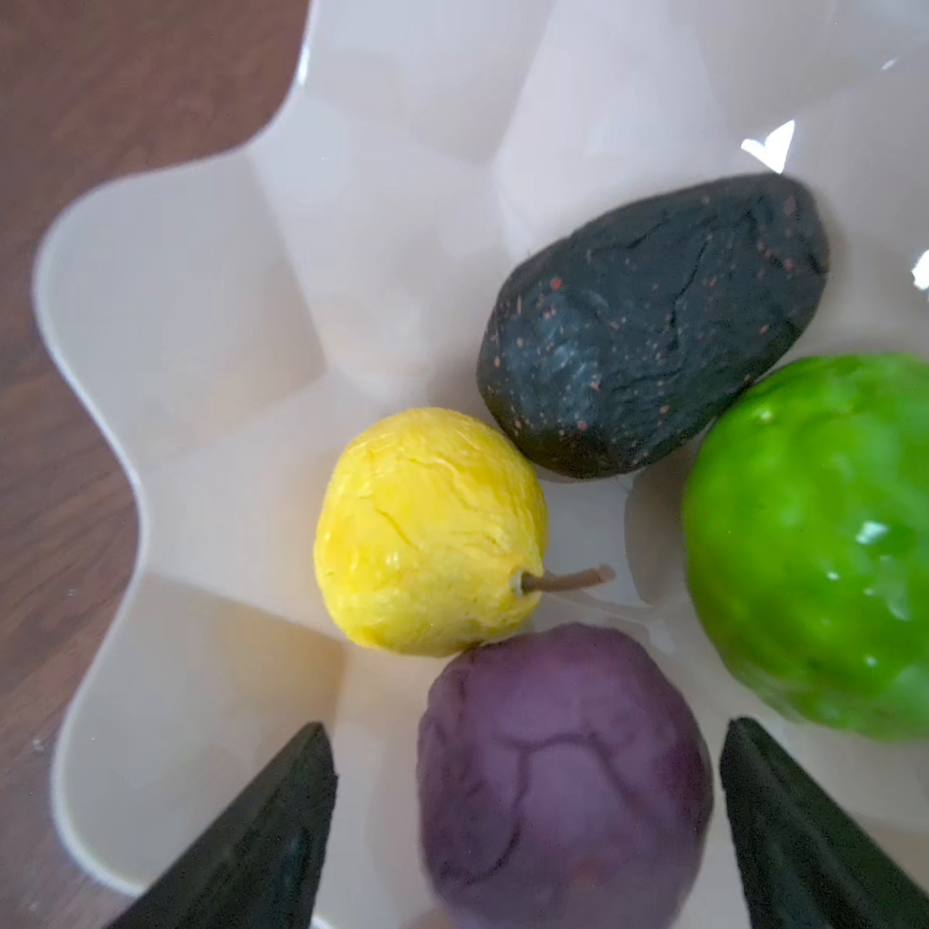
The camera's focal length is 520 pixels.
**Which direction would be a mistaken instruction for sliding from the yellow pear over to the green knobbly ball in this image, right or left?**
left

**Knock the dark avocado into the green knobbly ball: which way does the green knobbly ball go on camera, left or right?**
right

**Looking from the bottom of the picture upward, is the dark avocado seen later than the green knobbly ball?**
yes

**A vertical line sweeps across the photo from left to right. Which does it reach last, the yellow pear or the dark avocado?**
the dark avocado

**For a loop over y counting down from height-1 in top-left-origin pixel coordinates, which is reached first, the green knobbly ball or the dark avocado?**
the green knobbly ball

